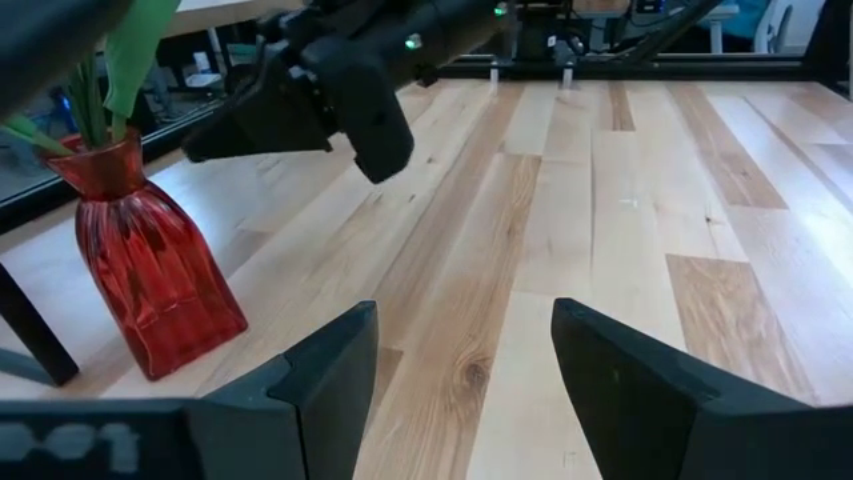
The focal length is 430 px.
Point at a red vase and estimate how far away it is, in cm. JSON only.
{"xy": [161, 284], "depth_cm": 19.6}
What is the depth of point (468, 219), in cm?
31.8
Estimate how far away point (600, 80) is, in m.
0.621
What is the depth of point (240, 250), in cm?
30.4
